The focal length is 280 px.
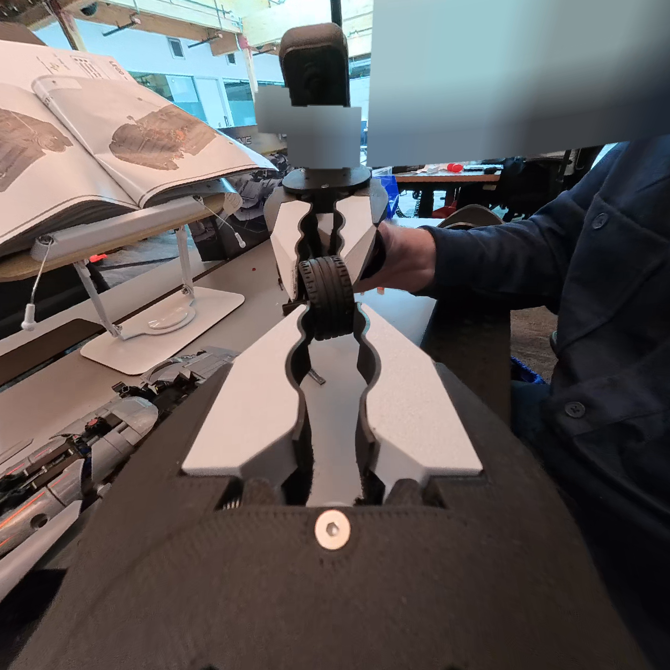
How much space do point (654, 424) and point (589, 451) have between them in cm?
4.5

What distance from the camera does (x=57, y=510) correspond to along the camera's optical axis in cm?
18.4

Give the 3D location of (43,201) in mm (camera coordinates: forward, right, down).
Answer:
(286, -297, -136)

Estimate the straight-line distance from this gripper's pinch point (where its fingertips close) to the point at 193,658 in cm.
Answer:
13.0

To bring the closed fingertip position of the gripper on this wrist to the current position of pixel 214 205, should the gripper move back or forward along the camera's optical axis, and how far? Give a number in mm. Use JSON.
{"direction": "forward", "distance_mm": 303}

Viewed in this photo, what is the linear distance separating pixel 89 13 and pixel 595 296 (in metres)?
7.797

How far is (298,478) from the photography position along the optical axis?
0.799ft

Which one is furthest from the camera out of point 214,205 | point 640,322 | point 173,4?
point 173,4

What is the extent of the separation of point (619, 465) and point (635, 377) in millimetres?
70

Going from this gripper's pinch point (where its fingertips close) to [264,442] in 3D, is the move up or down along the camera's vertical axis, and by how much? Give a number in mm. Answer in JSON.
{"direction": "down", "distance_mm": 42}

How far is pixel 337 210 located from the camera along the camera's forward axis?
0.645ft

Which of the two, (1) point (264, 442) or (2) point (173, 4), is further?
(2) point (173, 4)

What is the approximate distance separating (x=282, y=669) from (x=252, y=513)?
0.067 ft

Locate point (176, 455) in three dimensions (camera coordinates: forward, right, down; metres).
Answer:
(0.065, -0.037, 0.028)

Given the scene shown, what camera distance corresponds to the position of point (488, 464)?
0.208 ft

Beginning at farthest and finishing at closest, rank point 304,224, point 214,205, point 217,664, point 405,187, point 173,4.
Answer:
point 173,4
point 405,187
point 214,205
point 304,224
point 217,664

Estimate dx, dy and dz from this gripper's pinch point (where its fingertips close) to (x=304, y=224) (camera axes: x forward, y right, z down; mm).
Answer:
(47, -22, -63)

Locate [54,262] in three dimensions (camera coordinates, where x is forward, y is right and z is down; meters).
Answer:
(0.305, -0.304, -0.078)

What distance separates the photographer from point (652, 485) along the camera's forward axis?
193mm

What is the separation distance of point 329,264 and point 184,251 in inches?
16.65

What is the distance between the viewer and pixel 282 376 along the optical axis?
88 mm

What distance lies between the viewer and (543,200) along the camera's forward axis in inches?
66.89

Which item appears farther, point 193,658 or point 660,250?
point 660,250

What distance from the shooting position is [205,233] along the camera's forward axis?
661mm

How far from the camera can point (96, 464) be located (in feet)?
0.664

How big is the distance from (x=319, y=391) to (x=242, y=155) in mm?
405

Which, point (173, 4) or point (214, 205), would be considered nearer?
point (214, 205)
